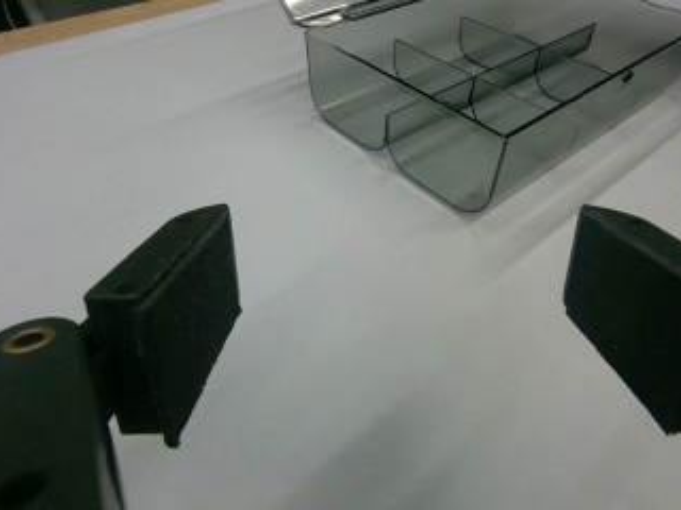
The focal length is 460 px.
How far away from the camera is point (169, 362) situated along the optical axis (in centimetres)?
7.8

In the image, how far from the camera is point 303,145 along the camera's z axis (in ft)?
0.782

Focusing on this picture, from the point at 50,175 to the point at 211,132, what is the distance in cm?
7.8

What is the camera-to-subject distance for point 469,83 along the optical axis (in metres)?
0.231

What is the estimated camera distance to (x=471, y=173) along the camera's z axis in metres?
0.181

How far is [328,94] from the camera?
0.235 metres

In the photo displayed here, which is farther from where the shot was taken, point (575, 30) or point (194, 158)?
point (575, 30)

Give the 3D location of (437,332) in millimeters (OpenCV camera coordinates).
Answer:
(34, 27, 158)

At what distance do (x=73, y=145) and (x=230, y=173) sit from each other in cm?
8.8

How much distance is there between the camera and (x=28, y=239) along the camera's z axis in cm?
19.7

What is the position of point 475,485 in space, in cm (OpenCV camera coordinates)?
(3.7, 6.3, 12.3)

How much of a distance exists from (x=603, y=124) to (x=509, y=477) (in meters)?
0.182

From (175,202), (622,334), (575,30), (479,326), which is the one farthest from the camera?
(575,30)

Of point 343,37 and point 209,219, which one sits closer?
point 209,219

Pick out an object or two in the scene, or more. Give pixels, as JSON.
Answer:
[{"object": "box", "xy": [492, 96]}]

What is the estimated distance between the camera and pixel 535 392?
0.141 meters

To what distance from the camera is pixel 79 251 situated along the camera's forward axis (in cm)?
19.1

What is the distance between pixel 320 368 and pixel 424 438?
3.9cm
